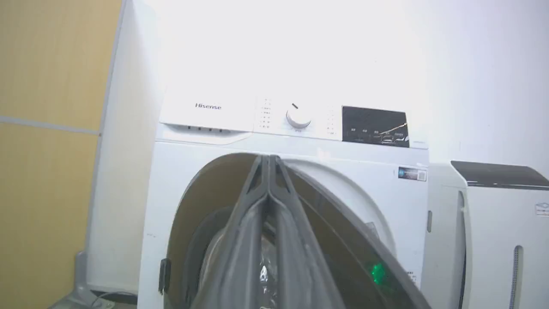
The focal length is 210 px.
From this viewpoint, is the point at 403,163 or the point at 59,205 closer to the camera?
the point at 403,163

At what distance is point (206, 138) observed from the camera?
46.4 cm

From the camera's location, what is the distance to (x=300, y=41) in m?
0.844

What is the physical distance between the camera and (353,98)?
49.1 cm

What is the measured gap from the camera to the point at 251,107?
0.478 meters

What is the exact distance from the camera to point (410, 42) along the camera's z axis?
2.871 ft

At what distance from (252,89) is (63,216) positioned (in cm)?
94.6

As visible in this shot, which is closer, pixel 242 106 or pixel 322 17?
pixel 242 106

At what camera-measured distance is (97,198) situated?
0.916 m

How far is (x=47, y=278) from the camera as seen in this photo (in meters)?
0.741

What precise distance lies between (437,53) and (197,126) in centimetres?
105.1

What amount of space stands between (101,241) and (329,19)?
139.2cm

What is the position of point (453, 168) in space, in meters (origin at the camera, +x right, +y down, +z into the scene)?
(0.591, 0.063, 0.657)

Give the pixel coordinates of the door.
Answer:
(205, 206)

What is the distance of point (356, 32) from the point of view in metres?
0.864

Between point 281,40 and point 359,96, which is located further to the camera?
point 281,40

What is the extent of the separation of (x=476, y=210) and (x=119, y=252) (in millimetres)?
1385

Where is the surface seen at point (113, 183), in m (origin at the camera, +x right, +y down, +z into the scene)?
(-0.706, 0.156, 0.921)
